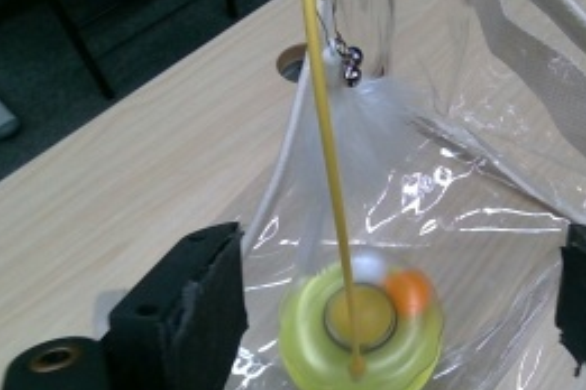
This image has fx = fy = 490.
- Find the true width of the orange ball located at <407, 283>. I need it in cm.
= 2.1
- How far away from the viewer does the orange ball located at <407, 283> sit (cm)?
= 25.6
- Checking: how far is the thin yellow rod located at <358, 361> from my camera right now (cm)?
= 24.1
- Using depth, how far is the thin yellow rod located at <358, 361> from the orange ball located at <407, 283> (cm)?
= 4.8
